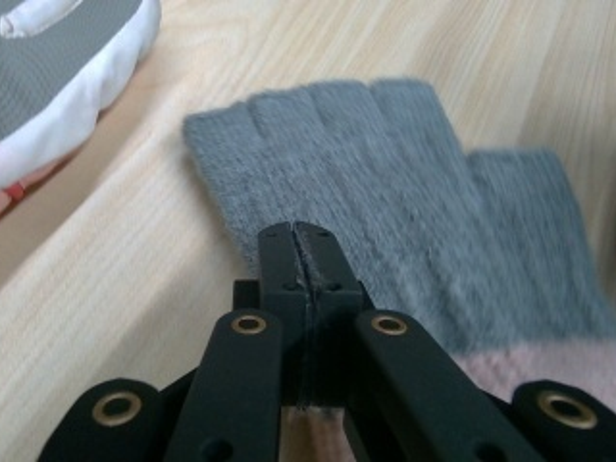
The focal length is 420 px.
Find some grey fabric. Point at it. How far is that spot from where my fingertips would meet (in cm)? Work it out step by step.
Where the fingertips would meet: pixel (291, 259), depth: about 11.4 cm
Grey fabric: pixel (333, 154), depth: about 14.7 cm
Forward = object depth - fingertip depth = 14.7 - 11.4 = 3.3 cm
Right of the fingertips: about 1.8 cm
Down from the fingertips: about -3.4 cm
Distance = sqrt(forward^2 + right^2 + down^2) = sqrt(3.3^2 + 1.8^2 + (-3.4)^2) = 5.1 cm
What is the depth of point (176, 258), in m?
0.13
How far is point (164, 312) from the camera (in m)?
0.12
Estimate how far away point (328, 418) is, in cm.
9.8
